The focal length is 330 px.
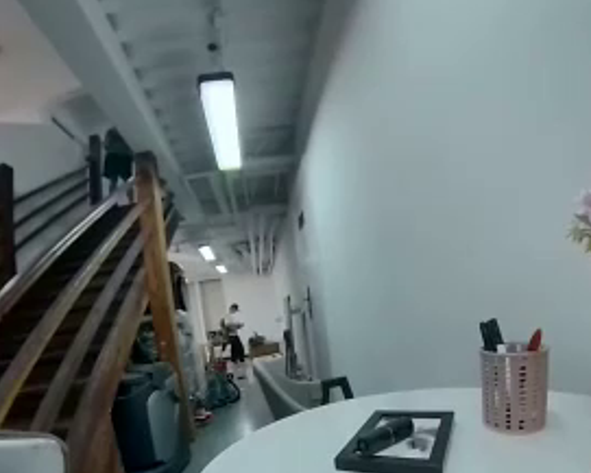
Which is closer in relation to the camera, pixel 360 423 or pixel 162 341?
pixel 360 423

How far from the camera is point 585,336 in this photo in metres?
0.451

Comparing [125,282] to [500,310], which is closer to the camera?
[500,310]

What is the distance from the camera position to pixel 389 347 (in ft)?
4.472

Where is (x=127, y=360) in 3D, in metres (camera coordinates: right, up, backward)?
(-1.017, -0.698, -1.737)

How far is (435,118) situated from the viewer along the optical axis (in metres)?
0.934

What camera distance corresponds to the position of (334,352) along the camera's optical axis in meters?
2.390

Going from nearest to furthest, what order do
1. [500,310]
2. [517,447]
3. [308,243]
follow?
1. [517,447]
2. [500,310]
3. [308,243]

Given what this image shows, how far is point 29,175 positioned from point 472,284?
3926mm

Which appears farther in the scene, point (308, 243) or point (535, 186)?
point (308, 243)

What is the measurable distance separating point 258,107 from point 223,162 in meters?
0.535

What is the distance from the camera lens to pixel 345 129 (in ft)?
5.833

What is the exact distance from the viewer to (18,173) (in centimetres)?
278.9

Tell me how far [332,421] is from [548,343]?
45.7 centimetres

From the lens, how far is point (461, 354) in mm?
835

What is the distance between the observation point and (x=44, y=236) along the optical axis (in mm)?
3038

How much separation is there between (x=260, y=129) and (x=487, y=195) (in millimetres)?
2658

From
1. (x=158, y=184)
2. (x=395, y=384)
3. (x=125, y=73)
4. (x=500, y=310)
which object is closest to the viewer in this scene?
(x=500, y=310)

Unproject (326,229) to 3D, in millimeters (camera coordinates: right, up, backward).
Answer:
(220, 50, -2429)

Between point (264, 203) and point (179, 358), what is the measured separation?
2.383m

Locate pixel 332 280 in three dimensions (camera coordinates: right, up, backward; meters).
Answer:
(0.263, -0.300, -2.321)

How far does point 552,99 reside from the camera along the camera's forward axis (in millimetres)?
527

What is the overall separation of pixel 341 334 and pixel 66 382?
66.01 inches
